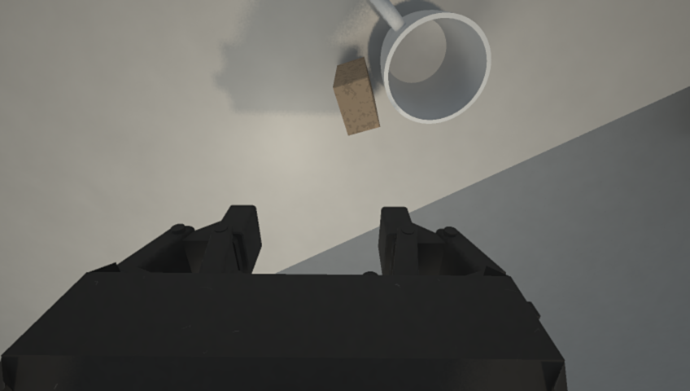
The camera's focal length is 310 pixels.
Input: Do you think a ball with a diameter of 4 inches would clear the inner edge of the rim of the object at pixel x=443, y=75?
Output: nope
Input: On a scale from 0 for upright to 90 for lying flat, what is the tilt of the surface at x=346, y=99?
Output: 90°
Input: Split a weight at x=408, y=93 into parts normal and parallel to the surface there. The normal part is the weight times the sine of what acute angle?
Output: 5°
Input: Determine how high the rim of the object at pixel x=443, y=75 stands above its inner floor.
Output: 4 inches
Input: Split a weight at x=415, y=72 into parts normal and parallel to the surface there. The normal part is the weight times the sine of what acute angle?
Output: 90°
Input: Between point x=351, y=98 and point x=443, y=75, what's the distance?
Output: 5 inches
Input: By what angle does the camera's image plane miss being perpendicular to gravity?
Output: 34°
